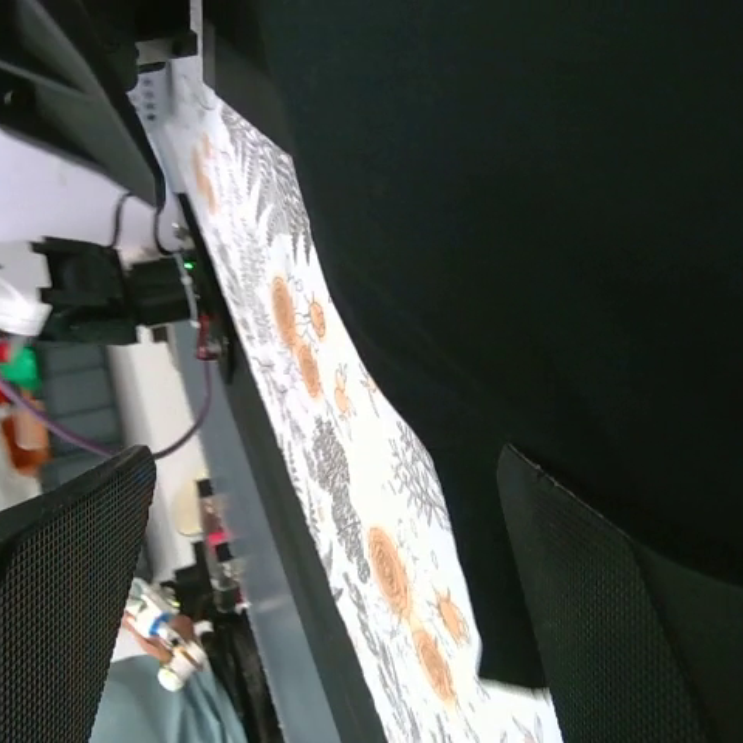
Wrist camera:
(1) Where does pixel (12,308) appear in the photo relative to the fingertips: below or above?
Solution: above
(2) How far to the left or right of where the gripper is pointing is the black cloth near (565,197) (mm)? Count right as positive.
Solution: 45
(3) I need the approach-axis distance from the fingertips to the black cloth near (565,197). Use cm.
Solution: 1.8
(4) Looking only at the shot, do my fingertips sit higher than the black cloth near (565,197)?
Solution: no
